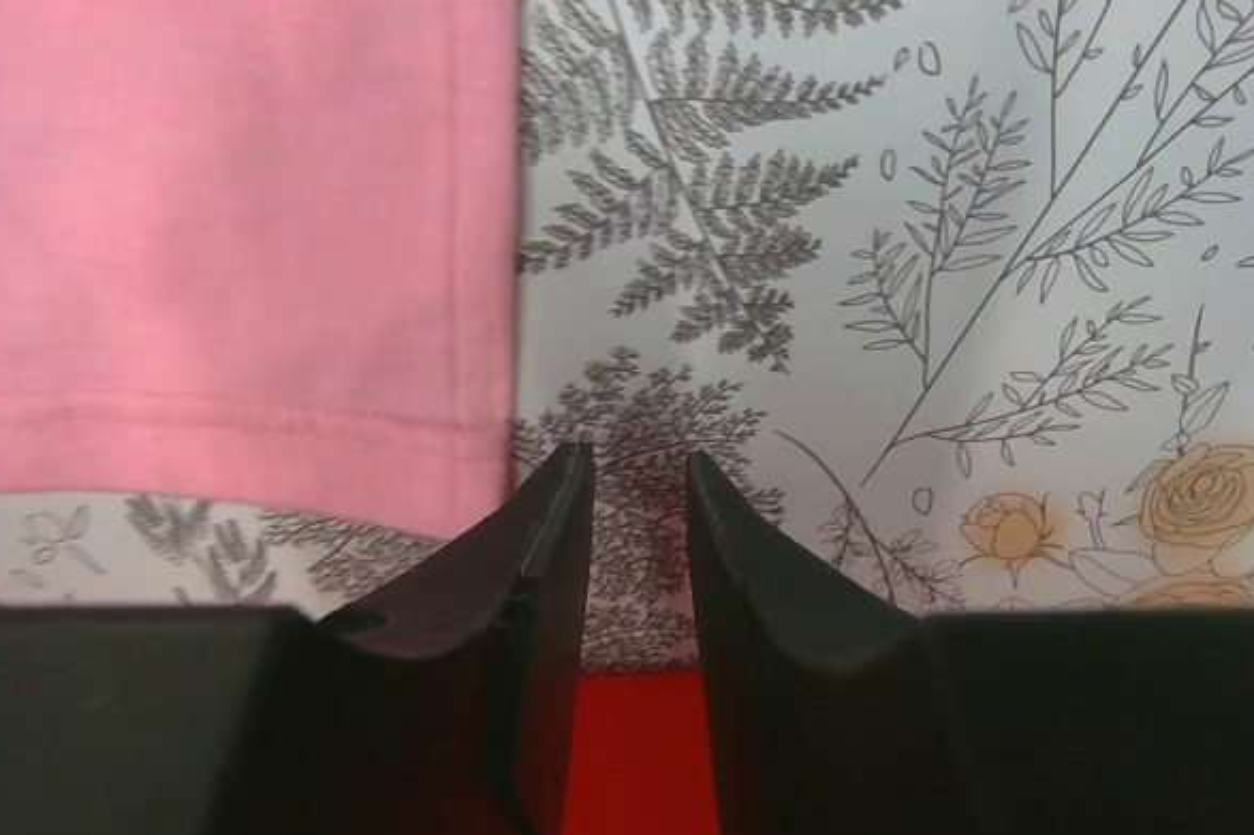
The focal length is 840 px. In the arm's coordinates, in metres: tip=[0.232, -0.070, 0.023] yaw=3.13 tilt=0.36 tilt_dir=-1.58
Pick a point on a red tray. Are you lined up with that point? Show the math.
Red tray: pixel (637, 782)
Where the gripper would land: (634, 423)
Error right in the image ≈ 0.001 m
Error up in the image ≈ -0.066 m
Image right, in the arm's axes = (cos(yaw), sin(yaw)) = (cos(3.13), sin(3.13)) = (-1.000, 0.012)
Image up, in the arm's axes = (-sin(yaw), cos(yaw)) = (-0.012, -1.000)
Move = error right · image right + error up · image up = 0.001 · (-1.000, 0.012) + (-0.066) · (-0.012, -1.000) = (0.000, 0.066) m
Goal = tip + move = (0.232, -0.070) + (0.000, 0.066) = (0.232, -0.004) m
Length of the move = √(0.000² + 0.066²) = 0.066 m
Lined up (within 0.02 m)? 0.066 ≥ 0.02, so no
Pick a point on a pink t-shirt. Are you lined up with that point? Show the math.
Pink t-shirt: pixel (231, 163)
Where the gripper would land: (634, 423)
Error right in the image ≈ -0.066 m
Error up in the image ≈ 0.050 m
Image right, in the arm's axes = (cos(yaw), sin(yaw)) = (cos(3.13), sin(3.13)) = (-1.000, 0.012)
Image up, in the arm's axes = (-sin(yaw), cos(yaw)) = (-0.012, -1.000)
Move = error right · image right + error up · image up = -0.066 · (-1.000, 0.012) + 0.050 · (-0.012, -1.000) = (0.065, -0.051) m
Goal = tip + move = (0.232, -0.070) + (0.065, -0.051) = (0.297, -0.121) m
Length of the move = √(0.065² + (-0.051)²) = 0.083 m
Lined up (within 0.02 m)? 0.083 ≥ 0.02, so no
